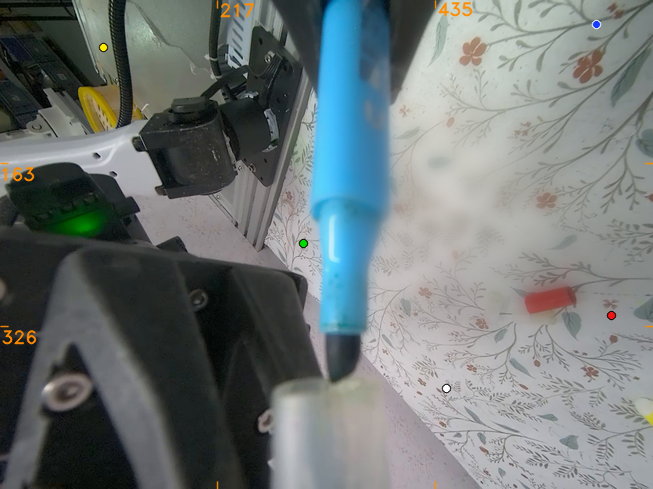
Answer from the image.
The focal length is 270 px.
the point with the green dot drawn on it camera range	50 cm.
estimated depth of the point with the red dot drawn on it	21 cm.
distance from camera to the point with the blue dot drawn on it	15 cm.
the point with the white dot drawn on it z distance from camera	43 cm.
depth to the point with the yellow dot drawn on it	64 cm.
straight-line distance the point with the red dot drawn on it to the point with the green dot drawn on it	41 cm.
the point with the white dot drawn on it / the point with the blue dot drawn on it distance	45 cm.
